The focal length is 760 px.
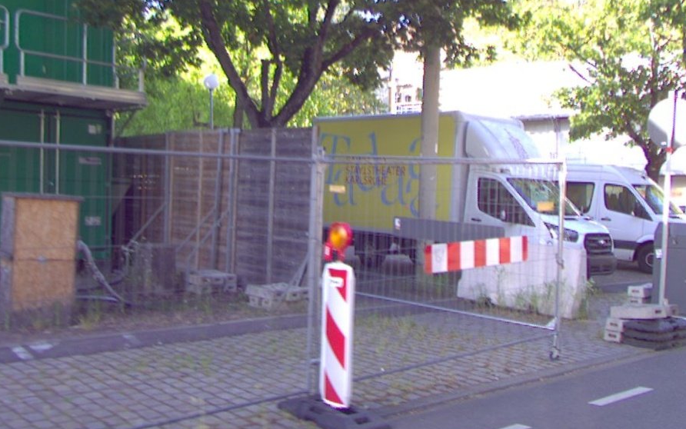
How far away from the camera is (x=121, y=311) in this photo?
9.46m

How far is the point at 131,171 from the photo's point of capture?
48.2 ft

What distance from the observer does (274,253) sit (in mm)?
11515

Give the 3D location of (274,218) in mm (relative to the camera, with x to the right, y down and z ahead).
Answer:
(-1052, 61, 11471)

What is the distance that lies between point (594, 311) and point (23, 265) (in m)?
8.08

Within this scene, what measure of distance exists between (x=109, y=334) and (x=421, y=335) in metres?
3.63

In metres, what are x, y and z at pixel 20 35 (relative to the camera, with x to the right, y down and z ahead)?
(-5.29, -2.82, 12.04)

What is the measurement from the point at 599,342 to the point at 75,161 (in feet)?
28.8

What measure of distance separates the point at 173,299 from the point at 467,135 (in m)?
7.32

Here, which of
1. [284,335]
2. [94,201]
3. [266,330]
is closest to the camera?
[284,335]

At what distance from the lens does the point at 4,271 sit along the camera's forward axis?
8.41 meters

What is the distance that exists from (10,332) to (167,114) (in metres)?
26.0

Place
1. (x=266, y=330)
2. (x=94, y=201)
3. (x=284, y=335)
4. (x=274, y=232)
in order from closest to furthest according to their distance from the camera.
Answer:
1. (x=284, y=335)
2. (x=266, y=330)
3. (x=274, y=232)
4. (x=94, y=201)

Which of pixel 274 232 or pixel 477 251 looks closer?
pixel 477 251

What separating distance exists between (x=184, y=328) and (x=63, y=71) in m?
6.09

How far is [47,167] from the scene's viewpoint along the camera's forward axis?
12.5 meters

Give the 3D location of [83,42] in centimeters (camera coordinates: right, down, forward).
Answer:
(-410, -261, 1170)

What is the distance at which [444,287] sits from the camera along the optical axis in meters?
13.0

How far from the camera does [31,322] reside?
27.3ft

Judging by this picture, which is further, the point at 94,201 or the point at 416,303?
the point at 94,201

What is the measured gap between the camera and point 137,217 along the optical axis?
14566 mm

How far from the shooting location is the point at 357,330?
938 cm

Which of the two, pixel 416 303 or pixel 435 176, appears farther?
pixel 435 176
